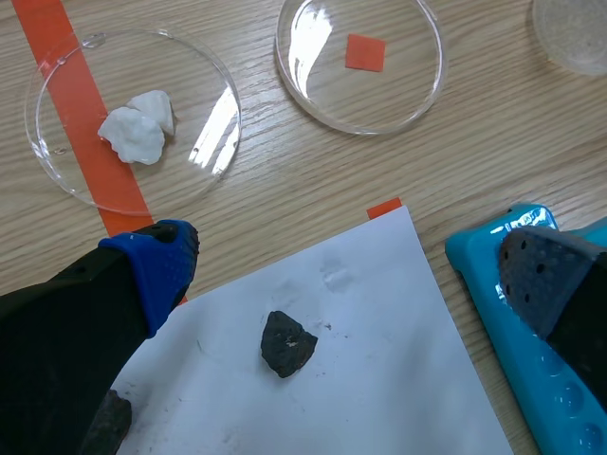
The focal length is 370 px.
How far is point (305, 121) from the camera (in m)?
0.191
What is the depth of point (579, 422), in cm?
18.2
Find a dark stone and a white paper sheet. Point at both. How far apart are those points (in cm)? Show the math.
Dark stone: pixel (287, 346), depth ≈ 16.2 cm
White paper sheet: pixel (389, 384), depth ≈ 18.2 cm
Difference in the image plane ≈ 5.5 cm
Depth difference = 18.2 - 16.2 = 2.0 cm
Straight-line distance = √(difference in the image plane² + depth difference²) = √(5.5² + 2.0²) = 5.9 cm
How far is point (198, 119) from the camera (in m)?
0.181
